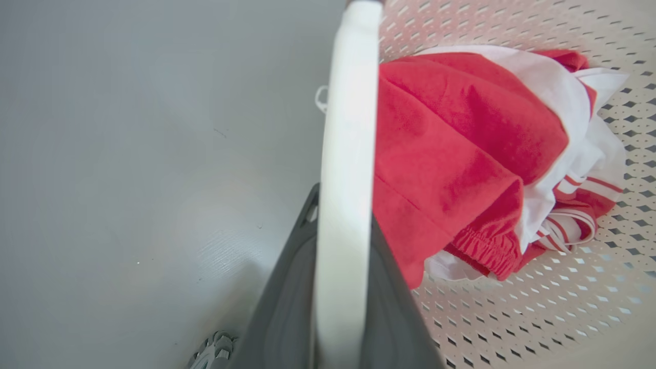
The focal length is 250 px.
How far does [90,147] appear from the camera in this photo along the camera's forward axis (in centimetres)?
17.7

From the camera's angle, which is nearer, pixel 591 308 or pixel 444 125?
pixel 444 125

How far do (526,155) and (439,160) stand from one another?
0.200ft

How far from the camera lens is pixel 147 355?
0.21 m

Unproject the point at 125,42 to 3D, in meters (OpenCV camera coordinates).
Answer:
(-0.143, -0.095, 0.171)

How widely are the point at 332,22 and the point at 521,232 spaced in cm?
21.7

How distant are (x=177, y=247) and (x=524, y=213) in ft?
0.88

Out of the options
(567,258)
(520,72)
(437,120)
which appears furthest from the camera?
(567,258)

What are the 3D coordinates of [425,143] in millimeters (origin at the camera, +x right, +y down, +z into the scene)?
(46, -16, 118)

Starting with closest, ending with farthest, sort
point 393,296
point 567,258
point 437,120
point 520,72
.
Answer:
point 393,296
point 437,120
point 520,72
point 567,258

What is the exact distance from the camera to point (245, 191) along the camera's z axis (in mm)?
204

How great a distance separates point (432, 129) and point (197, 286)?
216 mm

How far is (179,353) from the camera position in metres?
0.22

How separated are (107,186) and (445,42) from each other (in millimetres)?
257

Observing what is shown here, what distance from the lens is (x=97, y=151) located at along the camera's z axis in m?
0.18

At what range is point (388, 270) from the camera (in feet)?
0.20

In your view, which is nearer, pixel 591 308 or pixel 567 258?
pixel 591 308

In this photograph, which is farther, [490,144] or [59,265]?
[59,265]

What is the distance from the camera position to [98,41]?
0.549 ft

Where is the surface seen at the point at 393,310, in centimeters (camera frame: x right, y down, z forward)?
(1.5, 2.9, 5.4)

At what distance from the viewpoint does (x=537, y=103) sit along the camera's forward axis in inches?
5.24

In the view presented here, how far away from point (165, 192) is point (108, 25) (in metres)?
0.12

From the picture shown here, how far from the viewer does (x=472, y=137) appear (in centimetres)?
14.0
